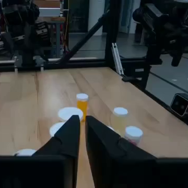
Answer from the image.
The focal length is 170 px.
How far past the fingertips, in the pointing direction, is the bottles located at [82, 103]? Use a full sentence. Measured along the approach axis, the fingertips are short of the bottles located at [82, 103] by 24.0 centimetres.
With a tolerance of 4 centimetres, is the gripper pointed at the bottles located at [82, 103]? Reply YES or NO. NO
